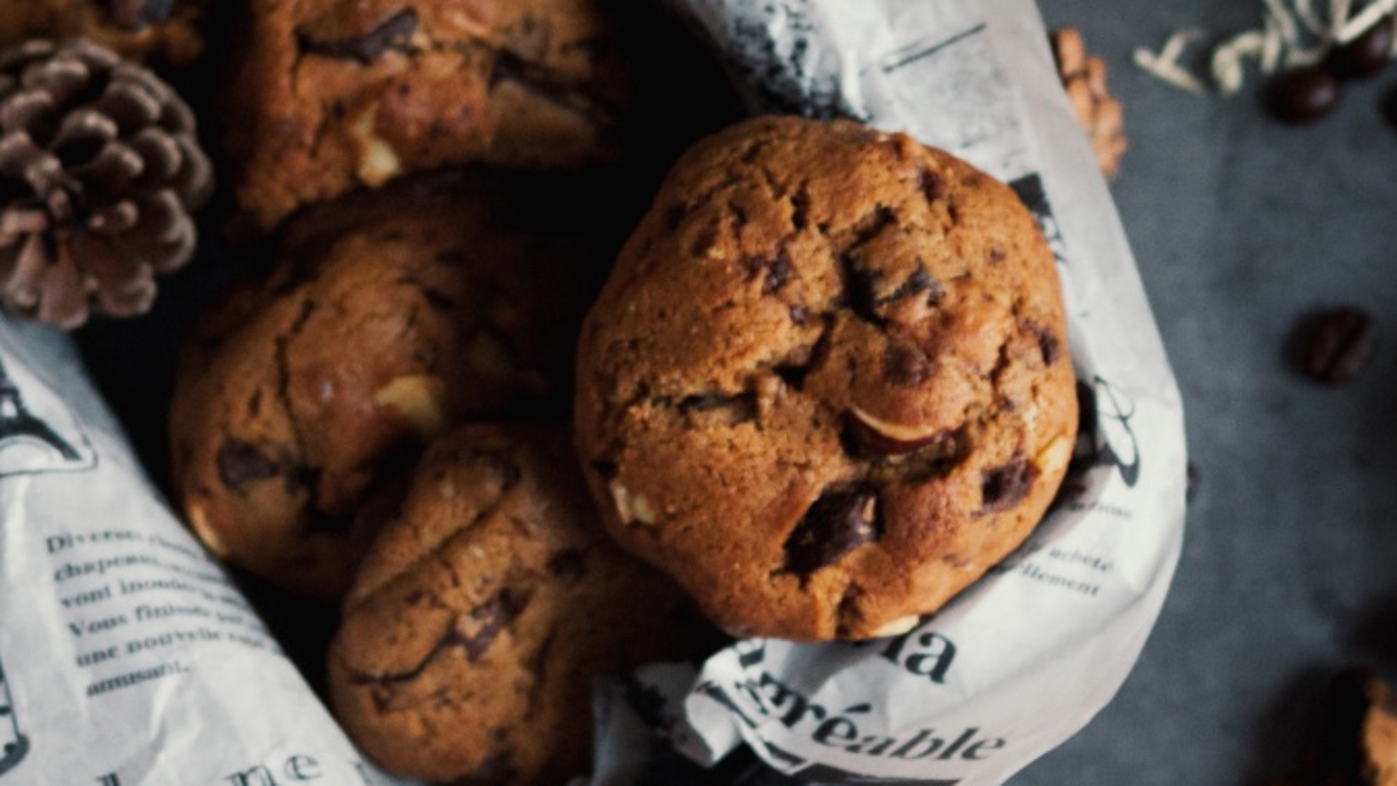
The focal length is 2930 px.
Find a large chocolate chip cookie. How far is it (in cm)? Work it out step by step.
Position in the image: (826, 381)
Endpoints: (770, 631), (878, 131)
Apparent span = √((878 - 770)² + (631 - 131)²) = 512 px
Physical span ≈ 6.2 cm
Depth = focal length × physical span / apparent span = 2930 × 6.2 / 512 = 35.5 cm
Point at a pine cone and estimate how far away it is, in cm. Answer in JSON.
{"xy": [63, 180], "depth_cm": 38.5}
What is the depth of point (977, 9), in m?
0.399
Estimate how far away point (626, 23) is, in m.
0.404
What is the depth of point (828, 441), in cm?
35.2
